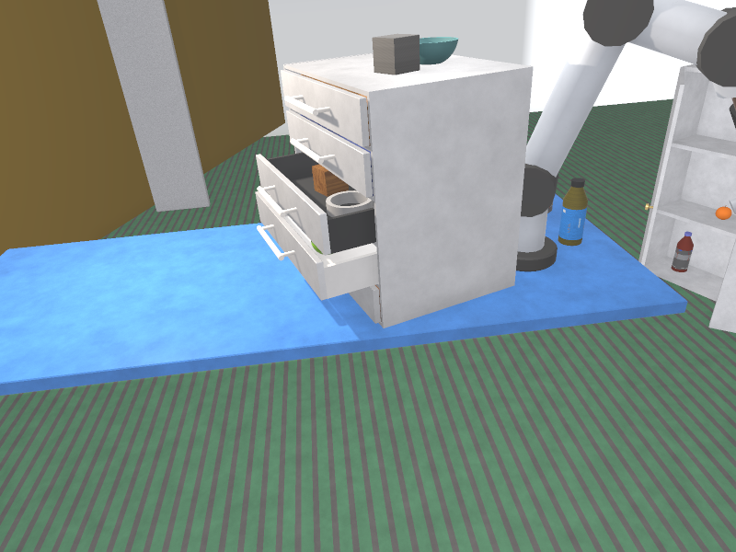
Comparing the cube seen at 396,53 and the bottle seen at 573,213, the more distant object is the bottle.
The bowl seen at 436,50 and the spot at pixel 7,292 are 111.3 centimeters apart.
A string stretched from the cube seen at 396,53 to the bottle seen at 573,213 would measure 58.3 centimeters.
The bowl seen at 436,50 has a depth from the camera of 95.9 centimeters.
The Euclidean distance from the spot at pixel 431,318 to the spot at pixel 353,195 measures 30.0 centimeters.
The depth of the spot at pixel 353,195 is 108.0 centimeters.
